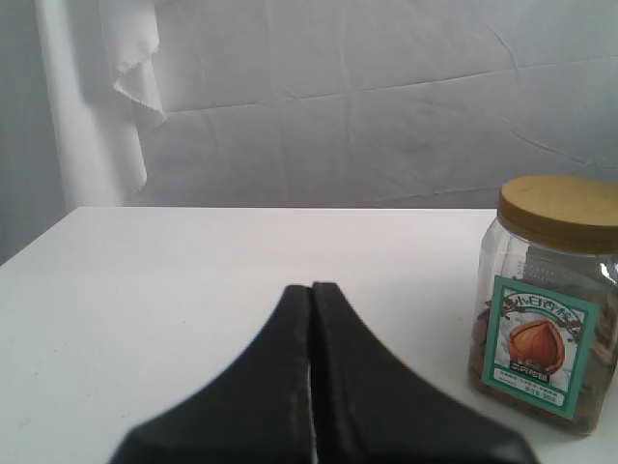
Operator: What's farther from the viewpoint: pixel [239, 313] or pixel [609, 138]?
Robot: Pixel [609, 138].
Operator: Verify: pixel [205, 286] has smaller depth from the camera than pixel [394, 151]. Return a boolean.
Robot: True
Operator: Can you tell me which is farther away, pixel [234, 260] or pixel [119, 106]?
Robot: Pixel [119, 106].
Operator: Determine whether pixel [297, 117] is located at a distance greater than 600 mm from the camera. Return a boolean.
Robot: True
